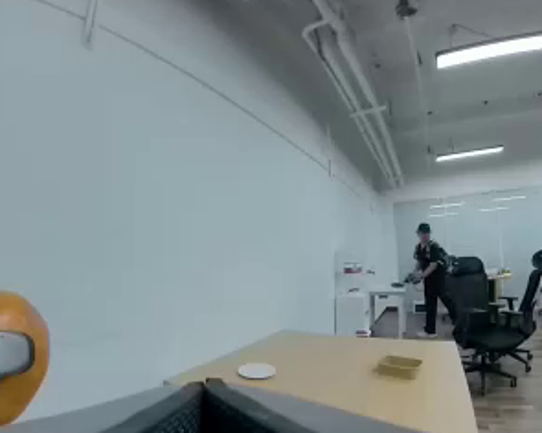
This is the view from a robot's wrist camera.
Prompt: Which has the larger distance to the camera, the surface at column 103, row 224 or the surface at column 191, row 32?
Response: The surface at column 191, row 32.

Prompt: Which has the larger distance to the camera, the surface at column 276, row 39 or the surface at column 39, row 292?
Response: The surface at column 276, row 39.

Prompt: Which has the larger distance to the camera, the surface at column 90, row 224 or the surface at column 320, row 145?
Response: The surface at column 320, row 145.

Prompt: Tell me the distance from the viewpoint to the surface at column 318, row 158.
Response: 8.8 feet.

Prompt: What is the Euclidean distance between the surface at column 39, row 292 and the surface at column 103, row 224?
Response: 1.0 feet.

Prompt: Tell me the distance between the surface at column 318, row 158 and the surface at column 90, row 224.
Response: 7.4 feet.

Prompt: Tell me how far it is between the surface at column 320, row 145 and the surface at column 191, row 32.
Response: 5.8 feet.

